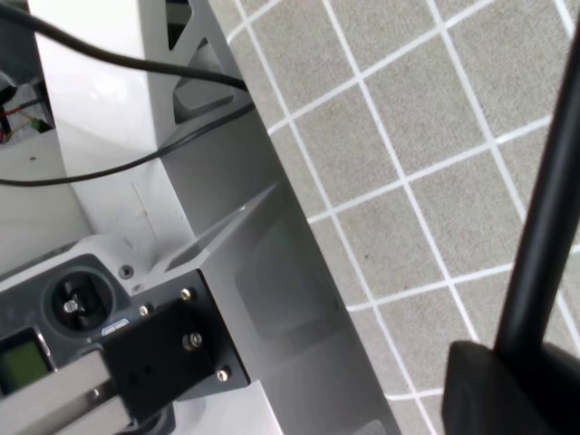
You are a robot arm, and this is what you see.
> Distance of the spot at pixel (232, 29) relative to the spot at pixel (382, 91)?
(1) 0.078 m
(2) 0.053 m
(1)
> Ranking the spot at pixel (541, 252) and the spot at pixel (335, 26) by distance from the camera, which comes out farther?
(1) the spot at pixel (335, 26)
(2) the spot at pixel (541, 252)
(1)
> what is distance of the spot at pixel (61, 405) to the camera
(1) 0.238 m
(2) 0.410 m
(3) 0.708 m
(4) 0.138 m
(1)
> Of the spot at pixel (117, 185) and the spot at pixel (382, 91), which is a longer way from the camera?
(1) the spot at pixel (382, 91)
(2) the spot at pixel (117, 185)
(2)
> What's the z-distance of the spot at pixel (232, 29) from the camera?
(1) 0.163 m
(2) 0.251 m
(2)
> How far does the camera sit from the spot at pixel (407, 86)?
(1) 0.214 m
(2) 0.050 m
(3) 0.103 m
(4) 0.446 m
(1)
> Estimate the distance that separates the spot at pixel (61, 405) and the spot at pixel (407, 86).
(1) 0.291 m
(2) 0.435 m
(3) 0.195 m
(3)
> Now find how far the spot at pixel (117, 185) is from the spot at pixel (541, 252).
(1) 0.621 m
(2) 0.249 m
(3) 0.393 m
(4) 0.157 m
(3)
